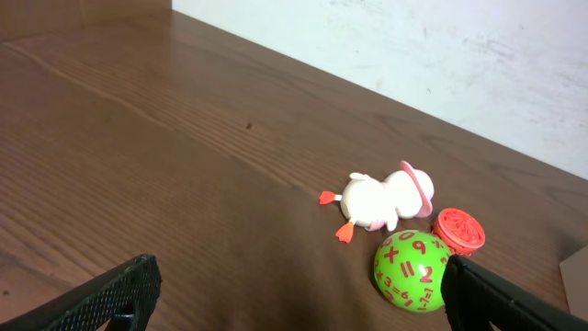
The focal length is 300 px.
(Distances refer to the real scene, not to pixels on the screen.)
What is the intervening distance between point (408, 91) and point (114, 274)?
59.1 cm

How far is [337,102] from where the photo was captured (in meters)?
0.524

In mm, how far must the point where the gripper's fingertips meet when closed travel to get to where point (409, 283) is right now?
166

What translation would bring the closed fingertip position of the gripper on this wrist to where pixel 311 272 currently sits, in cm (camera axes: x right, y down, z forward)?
(1.5, 6.1, 17.0)

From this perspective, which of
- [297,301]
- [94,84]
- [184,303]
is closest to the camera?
[184,303]

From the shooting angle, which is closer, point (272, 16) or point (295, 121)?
point (295, 121)

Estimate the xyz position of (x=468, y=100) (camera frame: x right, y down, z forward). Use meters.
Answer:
(0.317, -0.120, 0.546)

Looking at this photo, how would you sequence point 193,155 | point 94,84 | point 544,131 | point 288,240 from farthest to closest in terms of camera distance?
point 544,131, point 94,84, point 193,155, point 288,240

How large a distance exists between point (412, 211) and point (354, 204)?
7.0 centimetres

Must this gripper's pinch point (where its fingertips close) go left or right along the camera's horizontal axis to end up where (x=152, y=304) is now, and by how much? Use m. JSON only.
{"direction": "left", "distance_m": 0.045}

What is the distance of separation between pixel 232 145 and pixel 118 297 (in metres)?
0.298

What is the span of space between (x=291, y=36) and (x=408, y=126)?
0.294 m

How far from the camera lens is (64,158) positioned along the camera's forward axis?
29.1 centimetres

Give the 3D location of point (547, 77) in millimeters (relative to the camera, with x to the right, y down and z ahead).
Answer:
(411, -144, 483)

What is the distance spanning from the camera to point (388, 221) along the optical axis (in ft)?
0.990

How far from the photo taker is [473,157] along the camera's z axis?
19.50 inches

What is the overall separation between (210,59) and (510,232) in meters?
0.528

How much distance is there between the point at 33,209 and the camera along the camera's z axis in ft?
0.804

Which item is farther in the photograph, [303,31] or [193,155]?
[303,31]

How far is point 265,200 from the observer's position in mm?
315

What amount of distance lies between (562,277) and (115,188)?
48.7 centimetres

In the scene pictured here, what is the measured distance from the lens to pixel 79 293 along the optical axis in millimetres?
68

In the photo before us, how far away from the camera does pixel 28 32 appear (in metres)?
0.438

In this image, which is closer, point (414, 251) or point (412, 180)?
point (414, 251)

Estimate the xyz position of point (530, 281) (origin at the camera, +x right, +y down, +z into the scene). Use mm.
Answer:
(254, 126, 320)

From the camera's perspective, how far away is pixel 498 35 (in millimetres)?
478

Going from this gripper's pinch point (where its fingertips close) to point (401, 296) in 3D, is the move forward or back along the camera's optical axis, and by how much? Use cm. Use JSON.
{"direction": "forward", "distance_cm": 13.6}
